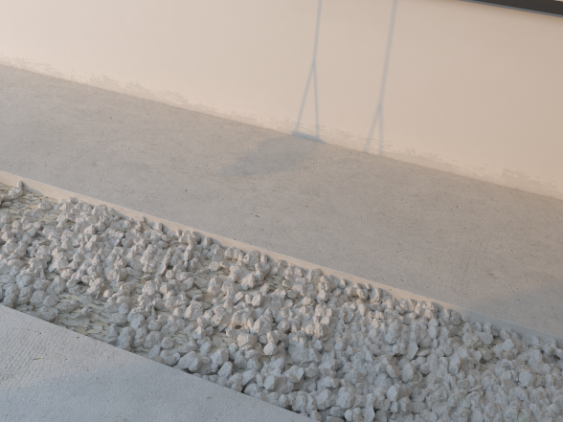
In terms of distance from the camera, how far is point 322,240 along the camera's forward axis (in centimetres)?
310

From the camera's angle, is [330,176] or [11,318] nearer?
[11,318]

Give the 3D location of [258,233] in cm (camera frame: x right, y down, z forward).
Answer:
(-8, 9, 310)

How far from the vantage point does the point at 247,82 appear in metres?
4.03

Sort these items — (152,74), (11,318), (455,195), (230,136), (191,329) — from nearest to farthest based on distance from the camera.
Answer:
1. (11,318)
2. (191,329)
3. (455,195)
4. (230,136)
5. (152,74)

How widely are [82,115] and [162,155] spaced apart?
0.60m

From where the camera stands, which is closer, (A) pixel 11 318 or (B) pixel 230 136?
(A) pixel 11 318

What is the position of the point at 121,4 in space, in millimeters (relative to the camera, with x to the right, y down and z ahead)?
(-777, -995, 4168)

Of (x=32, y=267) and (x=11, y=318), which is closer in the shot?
(x=11, y=318)

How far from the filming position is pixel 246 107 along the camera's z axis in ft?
13.4

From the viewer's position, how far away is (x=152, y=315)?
2.64 m

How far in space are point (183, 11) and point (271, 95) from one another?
57cm

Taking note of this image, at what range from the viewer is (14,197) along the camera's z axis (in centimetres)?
331

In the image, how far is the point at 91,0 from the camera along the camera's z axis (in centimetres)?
423

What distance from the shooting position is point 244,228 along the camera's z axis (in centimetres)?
314

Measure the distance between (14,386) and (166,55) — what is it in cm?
238

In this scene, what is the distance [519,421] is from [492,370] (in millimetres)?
240

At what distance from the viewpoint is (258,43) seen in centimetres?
393

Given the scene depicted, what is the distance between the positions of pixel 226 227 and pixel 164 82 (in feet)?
4.43

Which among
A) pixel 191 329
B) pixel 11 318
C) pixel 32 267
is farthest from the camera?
pixel 32 267

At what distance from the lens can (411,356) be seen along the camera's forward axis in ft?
8.38

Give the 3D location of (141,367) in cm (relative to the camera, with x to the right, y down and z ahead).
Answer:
(-38, 42, 223)

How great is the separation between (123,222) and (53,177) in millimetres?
420
